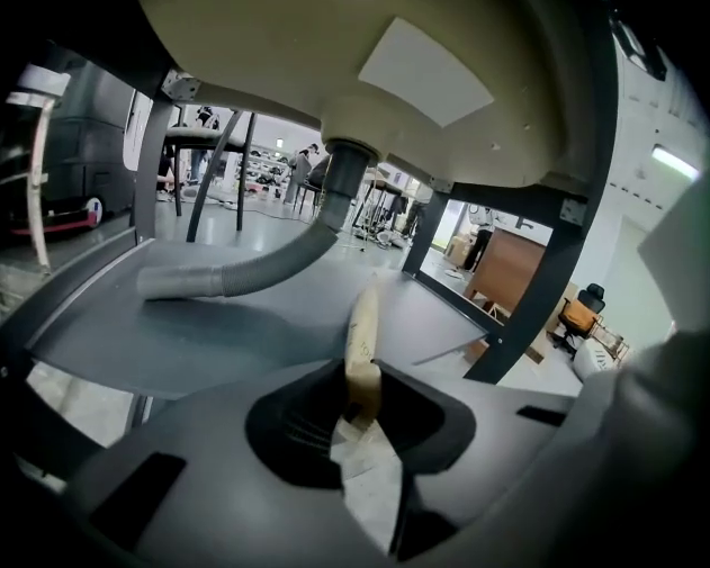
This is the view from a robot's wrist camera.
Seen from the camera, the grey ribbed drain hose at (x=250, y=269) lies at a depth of 14.2 cm.
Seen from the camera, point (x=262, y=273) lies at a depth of 14.6 cm.
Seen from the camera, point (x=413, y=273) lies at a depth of 47.7 cm.
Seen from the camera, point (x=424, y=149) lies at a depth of 17.3 cm.
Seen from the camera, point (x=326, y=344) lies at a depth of 15.9 cm.
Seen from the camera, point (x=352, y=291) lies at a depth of 27.2 cm.
